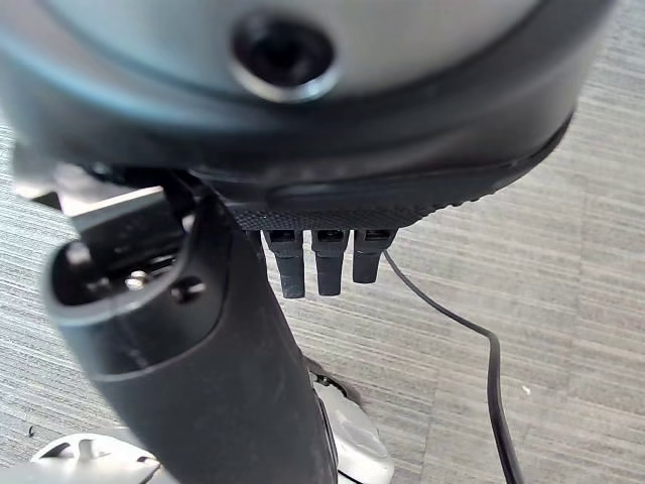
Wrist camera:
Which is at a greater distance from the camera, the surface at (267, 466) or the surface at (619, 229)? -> the surface at (619, 229)
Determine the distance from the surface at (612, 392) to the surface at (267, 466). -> 78.8 cm
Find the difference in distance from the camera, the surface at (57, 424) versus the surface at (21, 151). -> 53.2 cm
